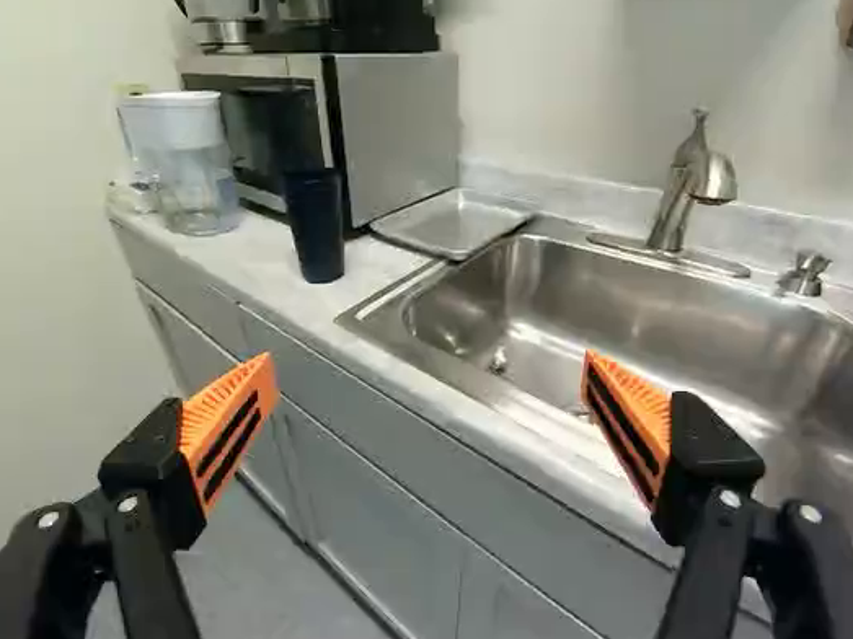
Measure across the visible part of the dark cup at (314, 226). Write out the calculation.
True size ≈ 7.0 cm
Opposite edges: (293, 228), (342, 225)
Size in pixels = √((342 - 293)² + (228 - 225)²) = 49 px
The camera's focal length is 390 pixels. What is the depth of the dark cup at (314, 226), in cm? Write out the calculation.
Depth = focal length × true size / size in pixels = 390 × 7.0 / 49 = 55.7 cm
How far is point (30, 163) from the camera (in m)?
0.79
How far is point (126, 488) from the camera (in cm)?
10.1
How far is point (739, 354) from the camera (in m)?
0.62
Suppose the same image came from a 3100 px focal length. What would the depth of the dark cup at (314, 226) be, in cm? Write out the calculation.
Depth = focal length × true size / size in pixels = 3100 × 7.0 / 49 = 442.9 cm
